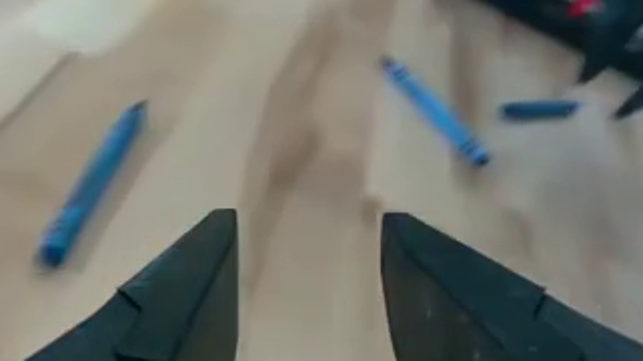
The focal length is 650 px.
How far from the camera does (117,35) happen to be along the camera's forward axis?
11.77 inches

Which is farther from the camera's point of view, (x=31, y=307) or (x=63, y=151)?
(x=63, y=151)

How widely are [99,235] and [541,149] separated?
287 millimetres

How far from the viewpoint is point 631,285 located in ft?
1.132

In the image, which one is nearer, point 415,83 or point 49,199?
point 49,199

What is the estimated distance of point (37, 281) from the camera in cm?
19.3

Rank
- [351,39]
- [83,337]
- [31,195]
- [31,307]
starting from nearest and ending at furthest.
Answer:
[83,337]
[31,307]
[31,195]
[351,39]

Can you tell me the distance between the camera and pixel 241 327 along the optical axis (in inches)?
8.55

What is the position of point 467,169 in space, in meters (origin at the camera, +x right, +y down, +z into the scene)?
(0.076, -0.007, 0.353)

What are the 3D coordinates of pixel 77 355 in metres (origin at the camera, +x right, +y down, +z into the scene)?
(-0.023, 0.016, 0.060)

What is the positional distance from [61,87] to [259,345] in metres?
0.132

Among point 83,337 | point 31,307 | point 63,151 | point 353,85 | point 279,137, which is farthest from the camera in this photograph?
point 353,85

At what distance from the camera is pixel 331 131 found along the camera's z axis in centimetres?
32.2

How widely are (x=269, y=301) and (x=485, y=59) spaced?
0.306 metres

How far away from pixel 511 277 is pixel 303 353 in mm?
148

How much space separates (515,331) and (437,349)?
0.059 ft

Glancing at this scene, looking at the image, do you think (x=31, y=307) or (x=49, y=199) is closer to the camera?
(x=31, y=307)

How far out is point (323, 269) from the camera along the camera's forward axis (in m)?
0.253

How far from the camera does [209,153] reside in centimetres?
27.0

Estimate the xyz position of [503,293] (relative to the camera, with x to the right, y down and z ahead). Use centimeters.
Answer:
(2.1, 1.3, 7.9)

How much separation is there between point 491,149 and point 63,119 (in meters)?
0.241

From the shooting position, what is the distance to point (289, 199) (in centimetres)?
27.2

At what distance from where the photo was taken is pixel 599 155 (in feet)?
1.445
